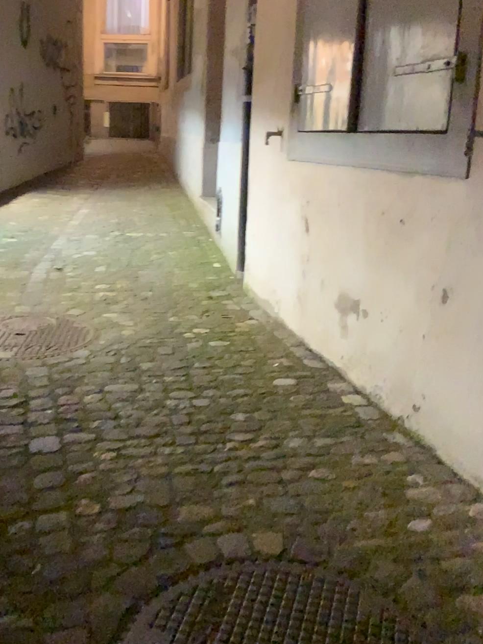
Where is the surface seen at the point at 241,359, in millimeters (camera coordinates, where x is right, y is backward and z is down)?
(-2, -3372, 160)

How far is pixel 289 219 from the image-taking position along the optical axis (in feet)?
12.4

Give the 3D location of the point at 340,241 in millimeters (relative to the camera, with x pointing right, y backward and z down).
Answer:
(407, -3214, -331)

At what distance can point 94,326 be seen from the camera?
12.1 feet

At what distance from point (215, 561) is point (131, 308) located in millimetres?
2184

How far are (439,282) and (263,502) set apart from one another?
898mm

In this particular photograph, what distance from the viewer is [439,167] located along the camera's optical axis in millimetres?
2456

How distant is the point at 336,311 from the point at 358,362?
0.91 feet

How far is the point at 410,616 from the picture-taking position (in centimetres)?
185

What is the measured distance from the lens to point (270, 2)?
388 centimetres

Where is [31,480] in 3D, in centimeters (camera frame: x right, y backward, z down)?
(-63, -233, 47)

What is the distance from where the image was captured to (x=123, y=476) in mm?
2369

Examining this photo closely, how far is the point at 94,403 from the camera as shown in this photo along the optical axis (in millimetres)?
2860

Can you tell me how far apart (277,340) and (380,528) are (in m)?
1.56

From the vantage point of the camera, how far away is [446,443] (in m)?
2.56

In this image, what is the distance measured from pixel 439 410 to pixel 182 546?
1.00m

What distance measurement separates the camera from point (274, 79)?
154 inches

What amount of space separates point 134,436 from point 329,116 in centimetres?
155
